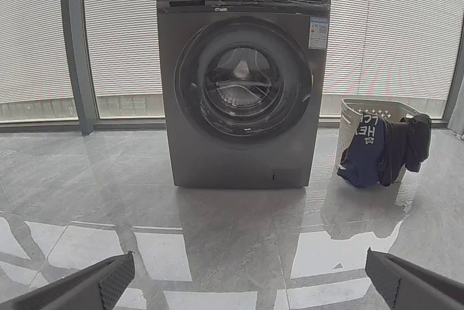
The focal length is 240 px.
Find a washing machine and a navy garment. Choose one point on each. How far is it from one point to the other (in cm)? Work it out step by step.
Washing machine: pixel (240, 43), depth ≈ 80.1 cm
Navy garment: pixel (362, 163), depth ≈ 96.5 cm
Offset in the image plane ≈ 66.9 cm
Depth offset = 96.5 − 80.1 = 16.4 cm
Total distance = √(offset in the image plane² + depth offset²) = √(66.9² + 16.4²) = 68.9 cm
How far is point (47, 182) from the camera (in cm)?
103.9
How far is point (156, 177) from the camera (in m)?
1.13
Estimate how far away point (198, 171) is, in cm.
100.9
